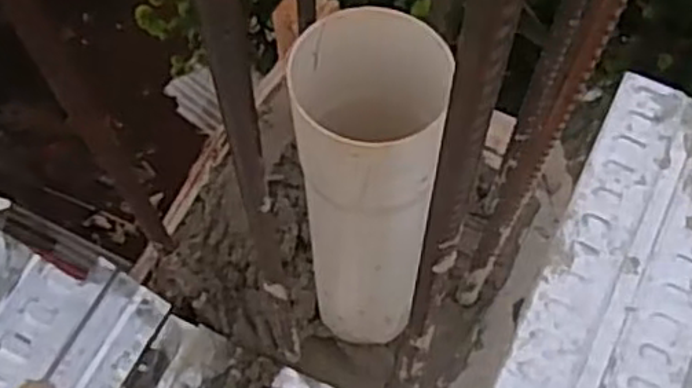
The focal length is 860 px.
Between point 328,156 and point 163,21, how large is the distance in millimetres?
2076

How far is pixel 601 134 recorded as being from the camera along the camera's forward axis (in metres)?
0.724

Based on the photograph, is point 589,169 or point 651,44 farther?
point 651,44

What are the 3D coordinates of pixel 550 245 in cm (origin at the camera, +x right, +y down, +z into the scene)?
(16.5, 4.2, 68.8)

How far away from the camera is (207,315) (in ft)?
2.237

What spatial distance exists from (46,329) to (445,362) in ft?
0.961

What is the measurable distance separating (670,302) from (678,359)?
1.78 inches

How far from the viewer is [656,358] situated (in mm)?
646

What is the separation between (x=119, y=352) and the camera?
2.048ft

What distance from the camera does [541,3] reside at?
1418 millimetres

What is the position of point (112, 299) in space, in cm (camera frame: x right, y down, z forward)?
(-16.9, 7.6, 62.7)

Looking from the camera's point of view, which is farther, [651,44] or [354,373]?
[651,44]

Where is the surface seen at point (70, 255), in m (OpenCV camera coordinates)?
(-0.200, 0.044, 0.630)

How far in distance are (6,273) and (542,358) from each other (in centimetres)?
39.7

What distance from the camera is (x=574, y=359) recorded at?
25.35 inches

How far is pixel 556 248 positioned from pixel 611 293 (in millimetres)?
54

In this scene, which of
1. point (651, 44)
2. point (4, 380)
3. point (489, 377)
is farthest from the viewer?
point (651, 44)

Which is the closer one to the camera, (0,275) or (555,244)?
(0,275)

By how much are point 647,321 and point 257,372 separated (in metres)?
0.306

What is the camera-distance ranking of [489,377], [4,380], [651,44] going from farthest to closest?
[651,44] → [489,377] → [4,380]

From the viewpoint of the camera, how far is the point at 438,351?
0.663m

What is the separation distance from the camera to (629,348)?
64.8cm

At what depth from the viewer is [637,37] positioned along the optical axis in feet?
4.510
